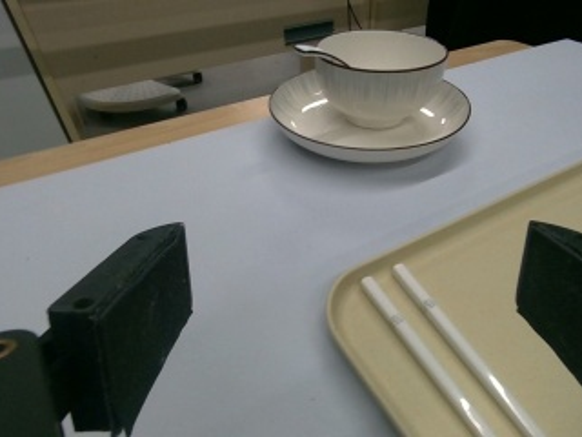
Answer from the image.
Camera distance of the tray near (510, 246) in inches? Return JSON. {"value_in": 9.6}
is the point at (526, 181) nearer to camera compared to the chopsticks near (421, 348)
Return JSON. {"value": false}
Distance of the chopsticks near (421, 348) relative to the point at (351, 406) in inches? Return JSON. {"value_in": 1.7}
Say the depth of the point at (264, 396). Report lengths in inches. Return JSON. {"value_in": 7.2}
